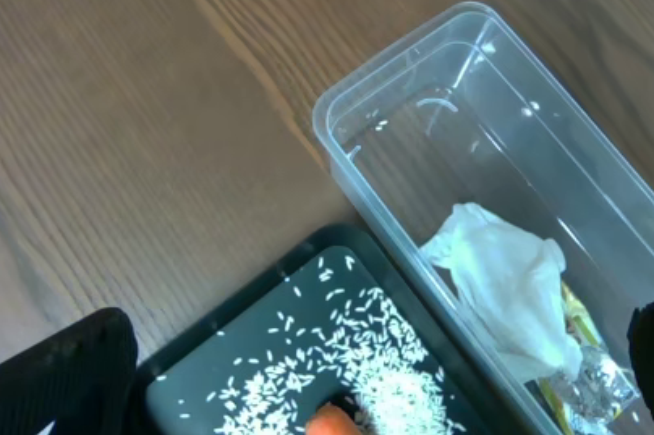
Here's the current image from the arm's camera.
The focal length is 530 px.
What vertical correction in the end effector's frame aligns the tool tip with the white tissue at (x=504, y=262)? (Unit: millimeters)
down by 156 mm

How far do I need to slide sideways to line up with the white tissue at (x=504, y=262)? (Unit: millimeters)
right by 83 mm

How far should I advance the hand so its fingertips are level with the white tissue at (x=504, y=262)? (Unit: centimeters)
approx. 21.7 cm

